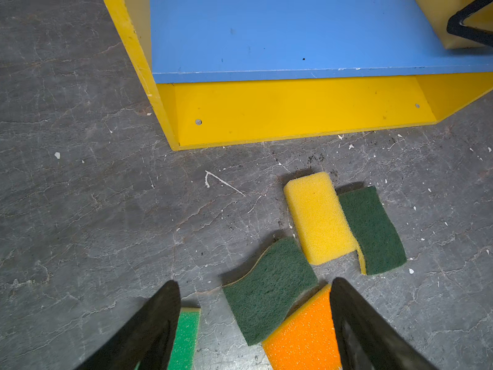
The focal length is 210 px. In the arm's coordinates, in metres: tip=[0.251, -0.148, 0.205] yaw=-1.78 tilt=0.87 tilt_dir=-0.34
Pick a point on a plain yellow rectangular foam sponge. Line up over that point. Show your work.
Plain yellow rectangular foam sponge: pixel (327, 239)
Spot straight below the gripper: (232, 277)
Gap right in the picture: about 0.127 m
Gap up in the picture: about 0.042 m
Picture right, in the arm's axes = (cos(yaw), sin(yaw)) = (cos(-1.78), sin(-1.78)) = (-0.208, -0.978)
Picture up, in the arm's axes = (-sin(yaw), cos(yaw)) = (0.978, -0.208)
Move = gap right * picture right + gap up * picture up = 0.127 * (-0.208, -0.978) + 0.042 * (0.978, -0.208) = (0.015, -0.133) m
New position = tip + move = (0.251, -0.148) + (0.015, -0.133) = (0.266, -0.281) m
Length of the move = sqrt(0.015^2 + (-0.133)^2) = 0.134 m
Lined up to begin with (within 0.02 m)? 0.134 >= 0.02, so no
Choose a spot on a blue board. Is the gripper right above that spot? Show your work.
Blue board: pixel (216, 40)
Spot straight below the gripper: (232, 277)
Gap right in the picture: about -0.030 m
Gap up in the picture: about 0.207 m
Picture right, in the arm's axes = (cos(yaw), sin(yaw)) = (cos(-1.78), sin(-1.78)) = (-0.208, -0.978)
Picture up, in the arm's axes = (-sin(yaw), cos(yaw)) = (0.978, -0.208)
Move = gap right * picture right + gap up * picture up = -0.030 * (-0.208, -0.978) + 0.207 * (0.978, -0.208) = (0.209, -0.014) m
New position = tip + move = (0.251, -0.148) + (0.209, -0.014) = (0.460, -0.162) m
Length of the move = sqrt(0.209^2 + (-0.014)^2) = 0.209 m
Lined up (within 0.02 m)? 0.209 >= 0.02, so no
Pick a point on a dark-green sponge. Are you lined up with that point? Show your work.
Dark-green sponge: pixel (261, 296)
Spot straight below the gripper: (232, 277)
Gap right in the picture: about 0.035 m
Gap up in the picture: about -0.019 m
Picture right, in the arm's axes = (cos(yaw), sin(yaw)) = (cos(-1.78), sin(-1.78)) = (-0.208, -0.978)
Picture up, in the arm's axes = (-sin(yaw), cos(yaw)) = (0.978, -0.208)
Move = gap right * picture right + gap up * picture up = 0.035 * (-0.208, -0.978) + (-0.019) * (0.978, -0.208) = (-0.026, -0.030) m
New position = tip + move = (0.251, -0.148) + (-0.026, -0.030) = (0.225, -0.178) m
Length of the move = sqrt((-0.026)^2 + (-0.030)^2) = 0.040 m
Lined up (within 0.02 m)? 0.040 >= 0.02, so no
